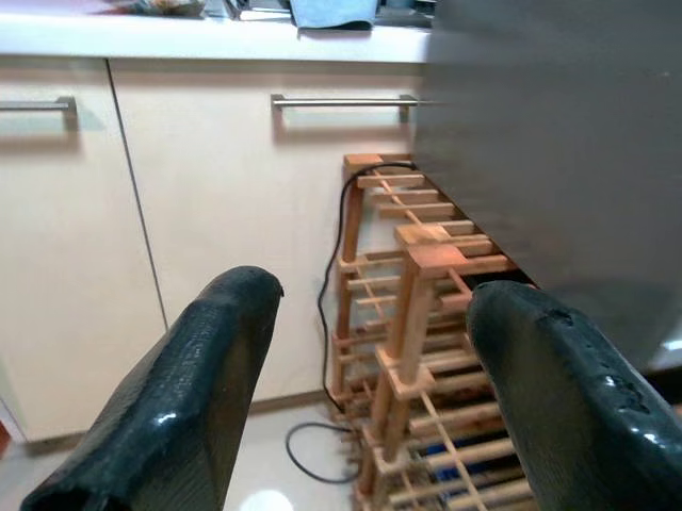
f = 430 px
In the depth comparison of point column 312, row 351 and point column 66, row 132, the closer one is point column 66, row 132.
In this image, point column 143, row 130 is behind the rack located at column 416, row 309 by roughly 8.9 cm.
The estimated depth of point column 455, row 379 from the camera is 51.4 cm.
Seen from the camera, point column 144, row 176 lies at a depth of 57.3 cm.
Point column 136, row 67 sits 49.9 cm from the camera.
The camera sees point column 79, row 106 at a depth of 51.0 cm.
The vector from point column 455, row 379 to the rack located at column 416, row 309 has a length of 12.6 cm.
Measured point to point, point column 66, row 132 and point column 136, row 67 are 12.1 cm apart.
